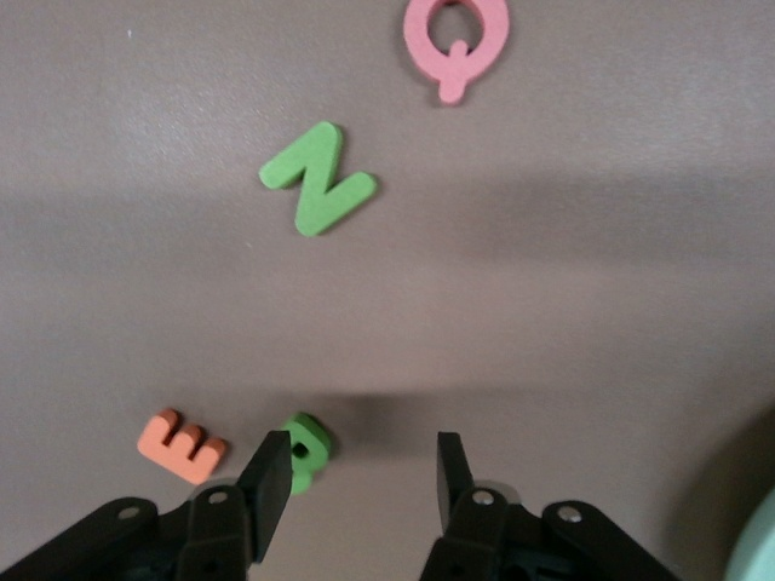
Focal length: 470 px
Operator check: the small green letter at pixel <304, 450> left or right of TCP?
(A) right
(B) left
B
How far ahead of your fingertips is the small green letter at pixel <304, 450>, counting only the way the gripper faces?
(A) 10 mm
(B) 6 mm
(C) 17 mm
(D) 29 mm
D
